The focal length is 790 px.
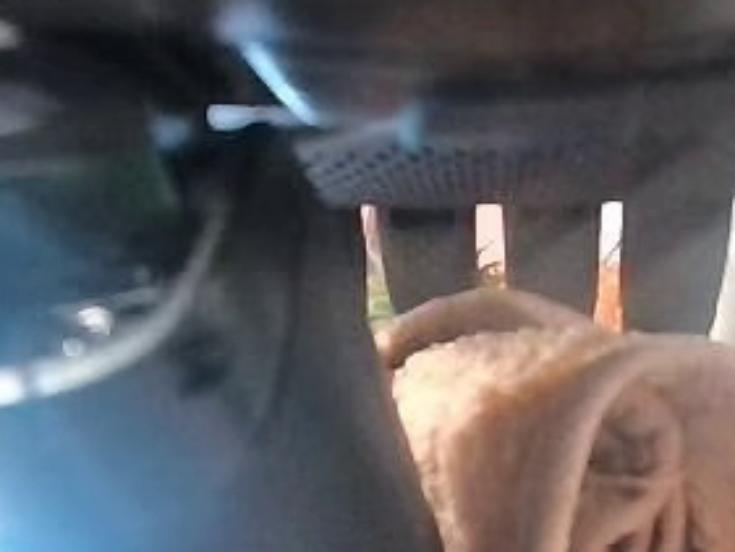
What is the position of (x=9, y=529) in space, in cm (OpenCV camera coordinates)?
(-2.6, 1.9, 5.9)

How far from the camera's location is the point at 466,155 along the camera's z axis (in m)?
0.06

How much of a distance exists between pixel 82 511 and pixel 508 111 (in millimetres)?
41

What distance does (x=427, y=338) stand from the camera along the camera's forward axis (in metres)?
0.10

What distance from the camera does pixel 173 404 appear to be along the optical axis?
55 mm

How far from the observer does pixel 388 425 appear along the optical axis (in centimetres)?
6.9

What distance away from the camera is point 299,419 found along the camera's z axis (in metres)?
0.06

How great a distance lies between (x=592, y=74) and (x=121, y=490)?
4.3cm

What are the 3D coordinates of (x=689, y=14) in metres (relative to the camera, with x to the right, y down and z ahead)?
(0.019, -0.015, 0.049)

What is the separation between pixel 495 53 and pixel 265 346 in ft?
0.08

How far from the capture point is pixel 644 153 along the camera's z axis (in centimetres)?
6.2

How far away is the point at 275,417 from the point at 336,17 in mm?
27

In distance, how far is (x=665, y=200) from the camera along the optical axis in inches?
2.85

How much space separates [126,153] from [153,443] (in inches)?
0.76

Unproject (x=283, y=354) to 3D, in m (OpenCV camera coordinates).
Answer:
(-0.006, 0.006, 0.059)

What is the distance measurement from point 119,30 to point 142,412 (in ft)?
0.08

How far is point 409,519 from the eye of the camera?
7.1 centimetres

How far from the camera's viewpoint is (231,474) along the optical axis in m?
0.06
